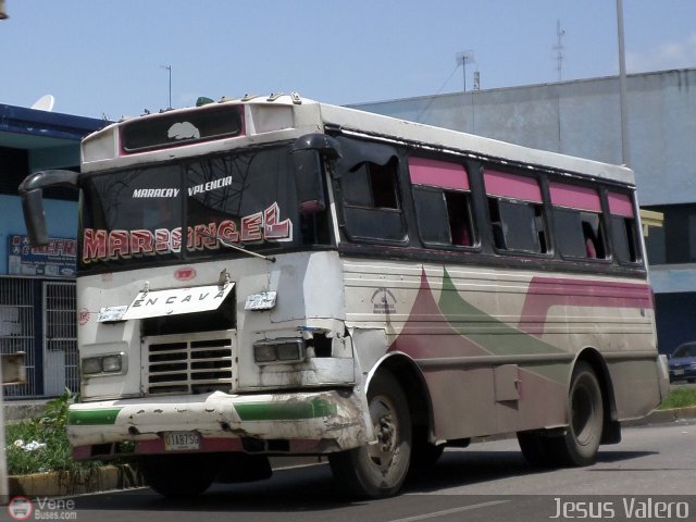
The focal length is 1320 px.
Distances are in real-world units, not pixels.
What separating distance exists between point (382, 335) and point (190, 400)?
1.68 meters

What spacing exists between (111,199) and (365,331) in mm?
2571

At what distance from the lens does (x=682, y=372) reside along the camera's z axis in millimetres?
40469

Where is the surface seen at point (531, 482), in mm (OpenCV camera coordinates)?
(1724, 2082, 12391)

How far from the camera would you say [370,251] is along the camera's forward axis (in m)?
11.0

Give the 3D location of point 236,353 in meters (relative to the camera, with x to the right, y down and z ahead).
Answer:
(-0.89, 0.74, 10.52)

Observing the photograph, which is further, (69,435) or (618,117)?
(618,117)

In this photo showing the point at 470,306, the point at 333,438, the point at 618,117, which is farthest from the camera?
the point at 618,117

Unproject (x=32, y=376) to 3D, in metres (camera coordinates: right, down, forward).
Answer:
(-6.10, 2.24, 25.44)

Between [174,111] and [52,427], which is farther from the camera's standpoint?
[52,427]

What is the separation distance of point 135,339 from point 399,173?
107 inches

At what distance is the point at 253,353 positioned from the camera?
1042 cm

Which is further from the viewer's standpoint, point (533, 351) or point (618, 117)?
point (618, 117)

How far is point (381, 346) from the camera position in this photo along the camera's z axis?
10.9 meters

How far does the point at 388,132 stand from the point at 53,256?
15.1 metres

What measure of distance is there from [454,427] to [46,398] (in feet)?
49.3

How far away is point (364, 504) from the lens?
1067cm

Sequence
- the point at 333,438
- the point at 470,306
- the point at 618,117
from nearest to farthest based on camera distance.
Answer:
the point at 333,438 → the point at 470,306 → the point at 618,117

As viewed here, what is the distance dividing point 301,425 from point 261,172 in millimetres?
2098

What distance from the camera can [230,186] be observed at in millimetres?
10836

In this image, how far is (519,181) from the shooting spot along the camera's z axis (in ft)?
44.8

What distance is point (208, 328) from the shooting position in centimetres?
1074

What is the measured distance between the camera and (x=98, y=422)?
10.9 metres
